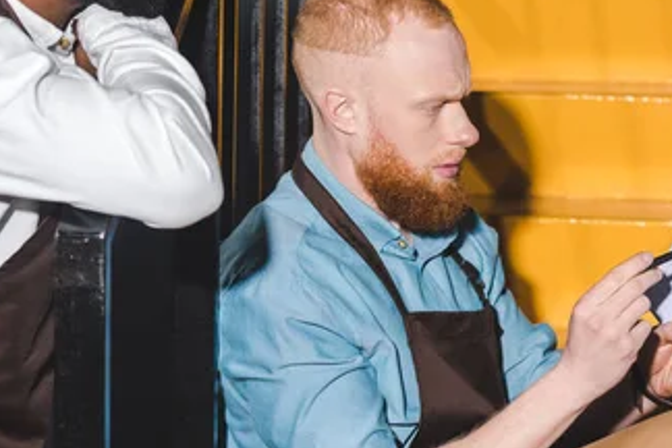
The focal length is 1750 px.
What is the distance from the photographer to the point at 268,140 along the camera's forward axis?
2.99 m

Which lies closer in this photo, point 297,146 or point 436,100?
point 436,100

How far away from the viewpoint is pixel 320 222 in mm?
2162

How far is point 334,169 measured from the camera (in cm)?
223

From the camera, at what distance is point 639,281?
6.35 feet

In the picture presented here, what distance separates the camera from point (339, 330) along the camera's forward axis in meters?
2.07

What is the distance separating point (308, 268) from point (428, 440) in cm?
26

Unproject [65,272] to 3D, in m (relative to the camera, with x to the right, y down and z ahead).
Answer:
(-0.28, 0.05, 1.82)

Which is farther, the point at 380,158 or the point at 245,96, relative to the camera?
the point at 245,96

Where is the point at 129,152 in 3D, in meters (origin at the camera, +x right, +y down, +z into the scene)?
(-0.21, -0.07, 1.76)

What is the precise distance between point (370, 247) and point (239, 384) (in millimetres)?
232

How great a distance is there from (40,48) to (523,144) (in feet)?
4.67

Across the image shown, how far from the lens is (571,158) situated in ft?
10.3

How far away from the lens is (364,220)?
220 cm

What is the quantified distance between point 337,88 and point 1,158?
54cm

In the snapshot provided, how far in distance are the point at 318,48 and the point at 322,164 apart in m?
0.15

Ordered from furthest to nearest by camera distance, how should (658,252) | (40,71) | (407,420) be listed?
(658,252) > (407,420) > (40,71)

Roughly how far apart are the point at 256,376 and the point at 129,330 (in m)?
0.17

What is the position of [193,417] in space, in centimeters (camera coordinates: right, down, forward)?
(-17, 24, 216)

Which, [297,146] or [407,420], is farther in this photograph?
[297,146]

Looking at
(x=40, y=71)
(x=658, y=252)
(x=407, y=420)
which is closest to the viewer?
(x=40, y=71)

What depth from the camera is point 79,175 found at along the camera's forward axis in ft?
5.79

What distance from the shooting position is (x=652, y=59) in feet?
10.7
